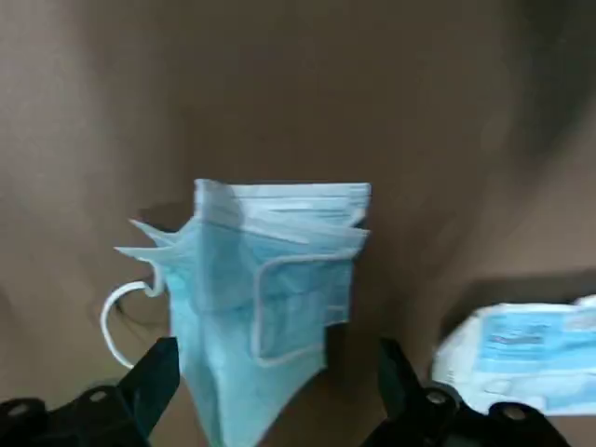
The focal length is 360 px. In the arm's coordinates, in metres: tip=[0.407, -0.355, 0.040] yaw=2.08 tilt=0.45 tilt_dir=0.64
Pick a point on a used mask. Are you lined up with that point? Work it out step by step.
Used mask: at (265, 279)
Going straight down, the gripper lands at: (280, 297)
Offset right in the picture ≈ -0.006 m
Offset up in the picture ≈ 0.010 m
Picture right, in the arm's axes = (cos(yaw), sin(yaw)) = (cos(2.08), sin(2.08)) = (-0.487, 0.873)
Picture up, in the arm's axes = (-sin(yaw), cos(yaw)) = (-0.873, -0.487)
Move = offset right × picture right + offset up × picture up = -0.006 × (-0.487, 0.873) + 0.010 × (-0.873, -0.487) = (-0.006, -0.010) m
Goal = tip + move = (0.407, -0.355) + (-0.006, -0.010) = (0.401, -0.365) m
Length of the move = √((-0.006)² + (-0.010)²) = 0.012 m
Lined up (within 0.02 m)? 0.012 < 0.02, so yes
